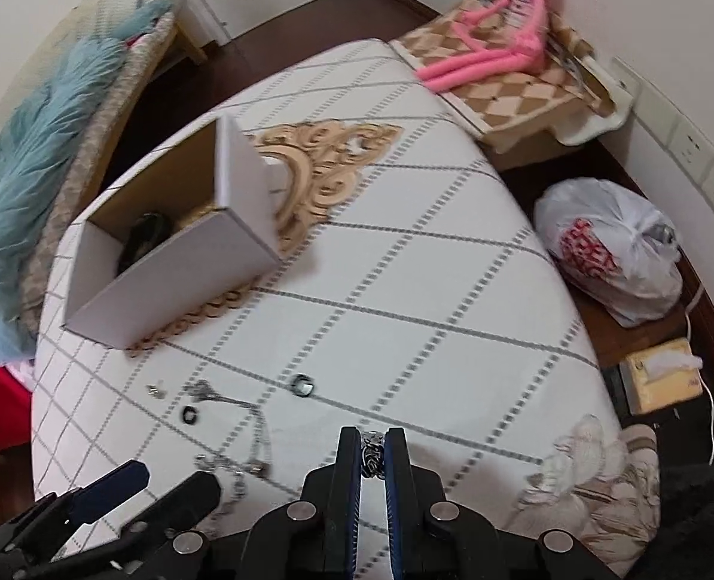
1. Would you say the knotted white plastic bag at (613,247) sits under 0.59 m away from the camera? (Y/N)
Y
2. Would you say the surface at (295,562) sits under 0.13 m away from the camera? (Y/N)
Y
3. Would you say the pink plush toy at (493,45) sits under 2 m away from the camera? (Y/N)
Y
4. Would you say the surface at (551,304) sits under 0.3 m away from the camera? (Y/N)
Y
